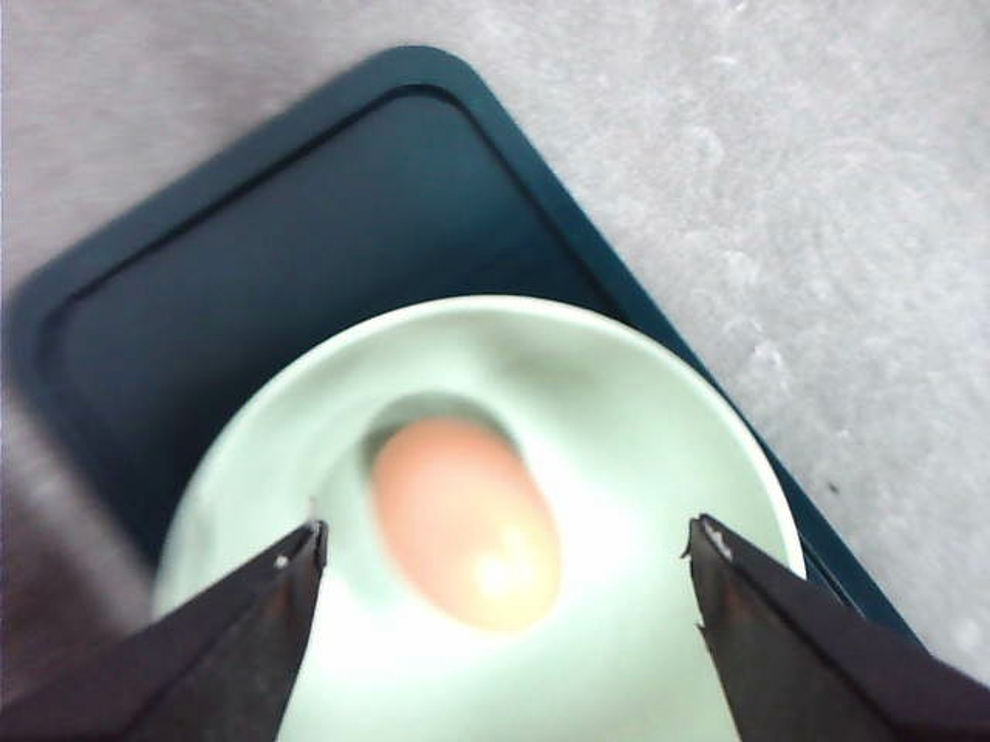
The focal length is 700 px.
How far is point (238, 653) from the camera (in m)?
0.093
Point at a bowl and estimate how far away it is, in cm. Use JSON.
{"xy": [630, 447], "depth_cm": 19.0}
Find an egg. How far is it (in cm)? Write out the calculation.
Location: (466, 521)
Opposite edges: (415, 422), (518, 628)
Span in the image = sqrt((518 - 415)^2 + (628 - 422)^2) = 230 px
True span: about 6.1 cm
Distance = focal length * true span / span in the image = 700 * 6.1 / 230 = 18.6 cm
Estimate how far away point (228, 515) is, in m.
0.154
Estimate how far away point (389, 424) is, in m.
0.185
